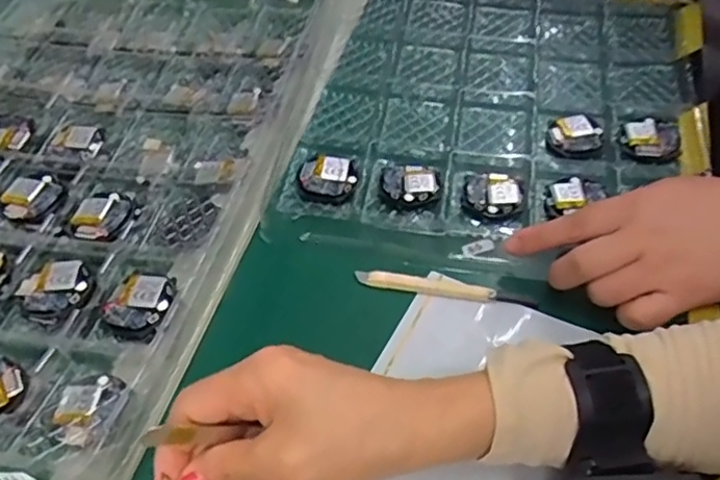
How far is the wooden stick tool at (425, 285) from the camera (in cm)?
40.3
